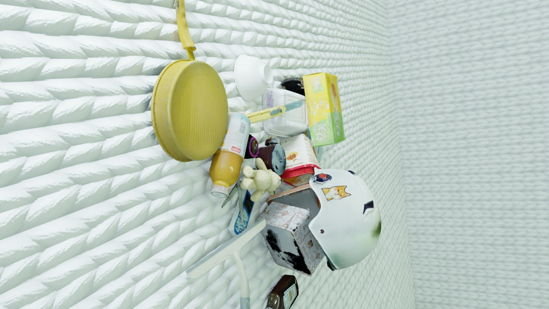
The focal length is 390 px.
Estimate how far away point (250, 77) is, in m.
0.954
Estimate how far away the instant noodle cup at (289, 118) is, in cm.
111.8
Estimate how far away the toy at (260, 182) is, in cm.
91.2
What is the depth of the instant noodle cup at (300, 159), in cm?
114.3
